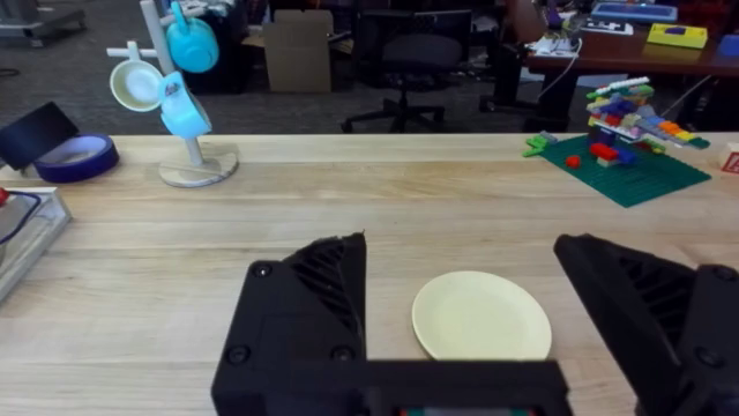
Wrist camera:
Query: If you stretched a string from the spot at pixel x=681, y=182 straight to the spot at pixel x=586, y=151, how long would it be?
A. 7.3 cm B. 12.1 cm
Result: B.
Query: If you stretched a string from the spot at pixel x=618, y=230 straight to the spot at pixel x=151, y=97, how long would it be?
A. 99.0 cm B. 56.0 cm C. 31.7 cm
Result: B.
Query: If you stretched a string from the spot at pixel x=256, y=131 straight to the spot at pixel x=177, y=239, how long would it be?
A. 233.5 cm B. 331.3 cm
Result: A.
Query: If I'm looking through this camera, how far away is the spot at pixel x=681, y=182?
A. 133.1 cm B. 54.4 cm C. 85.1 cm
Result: B.
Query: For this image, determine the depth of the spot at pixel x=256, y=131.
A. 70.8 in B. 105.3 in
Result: B.
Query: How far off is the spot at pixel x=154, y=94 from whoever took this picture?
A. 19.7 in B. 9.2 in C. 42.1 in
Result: A.
